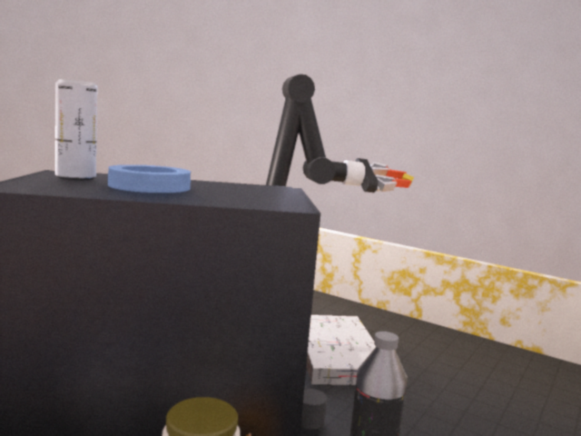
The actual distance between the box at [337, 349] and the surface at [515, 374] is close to 35 cm.
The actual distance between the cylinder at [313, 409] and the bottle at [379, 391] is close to 14 cm.
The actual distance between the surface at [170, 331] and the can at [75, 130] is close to 30 cm.
